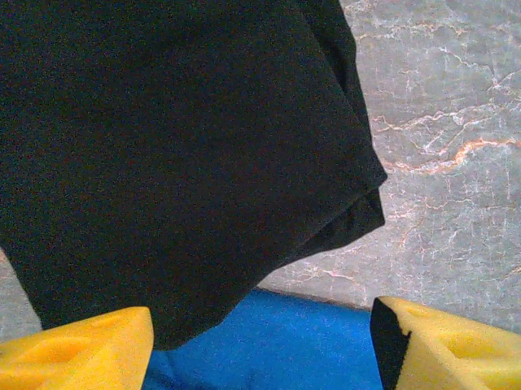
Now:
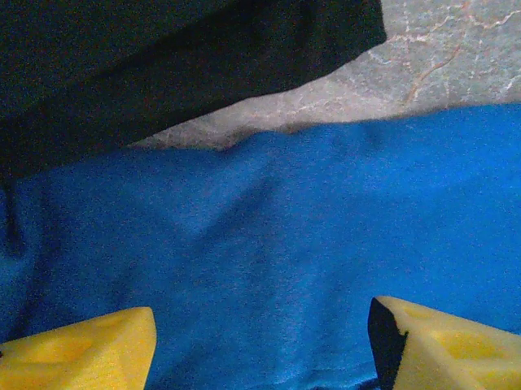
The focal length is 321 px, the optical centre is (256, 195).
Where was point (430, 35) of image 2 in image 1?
[407, 214]
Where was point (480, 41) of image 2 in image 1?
[434, 215]
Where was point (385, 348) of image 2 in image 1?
on the gripper
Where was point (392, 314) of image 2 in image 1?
on the gripper
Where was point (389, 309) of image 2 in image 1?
on the gripper
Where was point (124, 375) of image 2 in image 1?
on the gripper
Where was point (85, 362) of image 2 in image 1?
on the gripper
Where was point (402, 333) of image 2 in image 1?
on the gripper
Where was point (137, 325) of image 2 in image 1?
on the gripper
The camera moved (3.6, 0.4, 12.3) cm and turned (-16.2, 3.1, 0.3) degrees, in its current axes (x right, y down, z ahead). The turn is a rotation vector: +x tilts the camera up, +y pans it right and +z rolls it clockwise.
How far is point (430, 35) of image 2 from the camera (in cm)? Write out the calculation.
In image 1: (407, 214)
Lens distortion: small
Without the rotation = (407, 214) rotated by (16.2, -3.1, -0.3) degrees = (389, 122)
Disparity in y = 122 - 35 = 87 px
Pixels from centre = 122 - 195 = -73 px
Depth = (focal length · move down - pixels from centre · move ahead) / disparity = (321 · 0.4 - (-73) · 12.3) / 87 = (128.4 - (-897.9)) / 87 = 1026.3 / 87 = 11.8 cm
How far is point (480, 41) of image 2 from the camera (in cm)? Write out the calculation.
In image 1: (434, 215)
Lens distortion: small
Without the rotation = (434, 215) rotated by (16.2, -3.1, -0.3) degrees = (415, 123)
Disparity in y = 123 - 41 = 82 px
Pixels from centre = 123 - 195 = -72 px
Depth = (focal length · move down - pixels from centre · move ahead) / disparity = (321 · 0.4 - (-72) · 12.3) / 82 = (128.4 - (-885.6)) / 82 = 1014 / 82 = 12.4 cm
